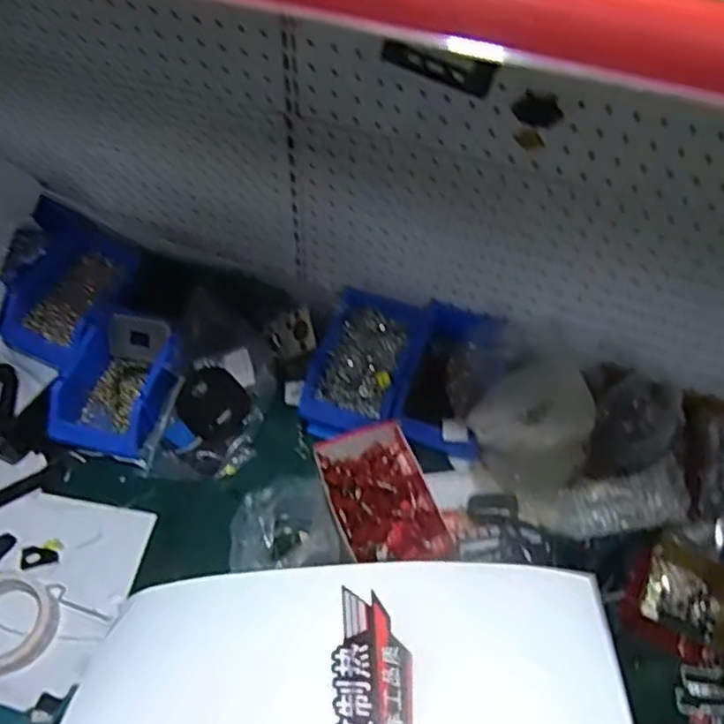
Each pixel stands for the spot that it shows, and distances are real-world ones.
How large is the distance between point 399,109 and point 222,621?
1.687ft

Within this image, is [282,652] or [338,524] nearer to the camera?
[282,652]

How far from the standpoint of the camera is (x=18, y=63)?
848 mm

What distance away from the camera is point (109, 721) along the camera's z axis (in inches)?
19.16

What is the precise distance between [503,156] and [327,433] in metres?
0.384

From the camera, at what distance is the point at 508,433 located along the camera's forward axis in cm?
66.3

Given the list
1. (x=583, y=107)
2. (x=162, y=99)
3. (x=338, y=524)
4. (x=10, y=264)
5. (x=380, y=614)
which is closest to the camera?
(x=380, y=614)

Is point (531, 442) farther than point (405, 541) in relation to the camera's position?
No

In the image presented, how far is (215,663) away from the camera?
523 millimetres

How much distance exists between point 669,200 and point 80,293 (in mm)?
749

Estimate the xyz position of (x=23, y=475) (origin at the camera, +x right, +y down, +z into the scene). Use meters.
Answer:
(-0.412, 0.138, 0.818)

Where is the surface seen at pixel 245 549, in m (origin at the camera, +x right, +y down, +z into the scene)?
(-0.124, 0.199, 0.714)

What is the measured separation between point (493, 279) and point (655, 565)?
0.383m

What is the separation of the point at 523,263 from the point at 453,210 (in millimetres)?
107

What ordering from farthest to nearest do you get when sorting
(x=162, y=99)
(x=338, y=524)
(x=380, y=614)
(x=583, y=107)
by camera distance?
1. (x=162, y=99)
2. (x=338, y=524)
3. (x=583, y=107)
4. (x=380, y=614)

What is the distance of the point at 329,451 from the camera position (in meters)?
0.803

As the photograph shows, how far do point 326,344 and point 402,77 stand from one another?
0.344m

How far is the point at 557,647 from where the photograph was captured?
1.572 feet

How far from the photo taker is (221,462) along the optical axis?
32.15 inches

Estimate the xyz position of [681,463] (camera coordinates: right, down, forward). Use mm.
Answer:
(378, 120, 797)

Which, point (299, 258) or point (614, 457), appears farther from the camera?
point (299, 258)

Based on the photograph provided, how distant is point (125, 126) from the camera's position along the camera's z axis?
87.3cm

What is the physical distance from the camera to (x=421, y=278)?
0.883 meters
